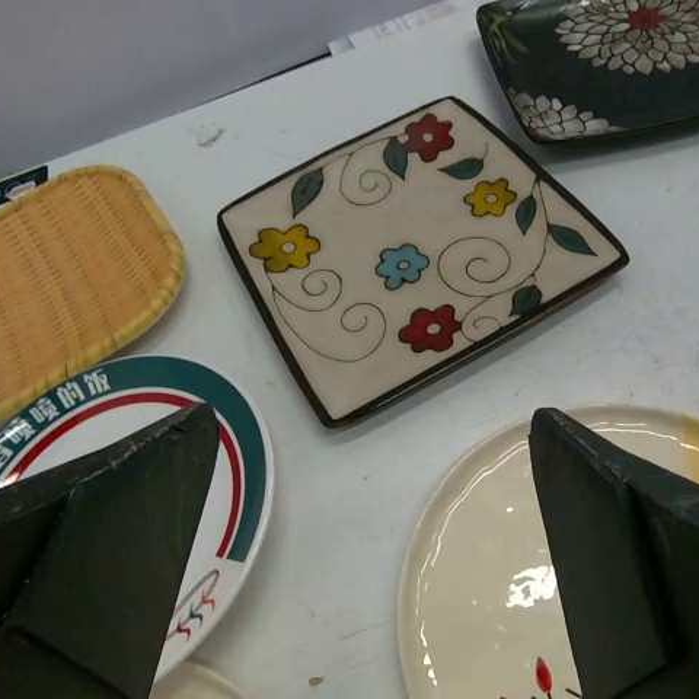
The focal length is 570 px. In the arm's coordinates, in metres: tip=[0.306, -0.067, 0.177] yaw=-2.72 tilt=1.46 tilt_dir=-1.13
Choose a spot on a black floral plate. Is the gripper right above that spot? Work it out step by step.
Black floral plate: at (587, 69)
Going straight down, the gripper lands at: (431, 564)
Gap right in the picture ≈ 0.139 m
Gap up in the picture ≈ 0.373 m
Picture right, in the arm's axes = (cos(yaw), sin(yaw)) = (cos(-2.72), sin(-2.72)) = (-0.912, -0.409)
Picture up, in the arm's axes = (-sin(yaw), cos(yaw)) = (0.409, -0.912)
Move = gap right × picture right + gap up × picture up = 0.139 × (-0.912, -0.409) + 0.373 × (0.409, -0.912) = (0.026, -0.397) m
New position = tip + move = (0.306, -0.067) + (0.026, -0.397) = (0.332, -0.464) m
Length of the move = √(0.026² + (-0.397)²) = 0.398 m
Lined up (within 0.02 m)? 0.398 ≥ 0.02, so no
